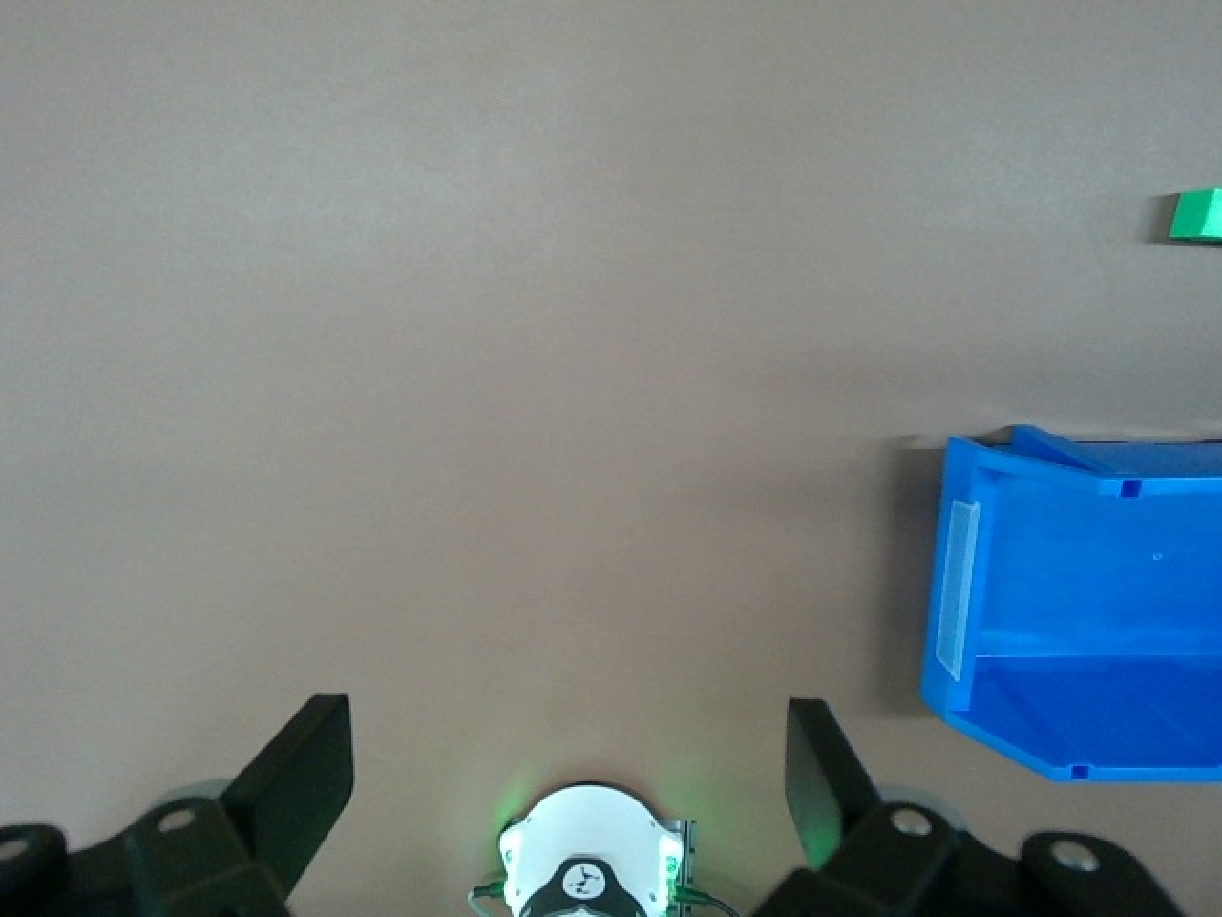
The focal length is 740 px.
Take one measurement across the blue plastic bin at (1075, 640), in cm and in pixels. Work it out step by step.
True span ≈ 25.6 cm
Edge pixels: (1072, 442), (1072, 778)
Span in pixels = 778 - 442 = 336 px
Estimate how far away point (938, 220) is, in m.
0.590
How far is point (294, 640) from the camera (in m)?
0.717
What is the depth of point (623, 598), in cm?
69.0
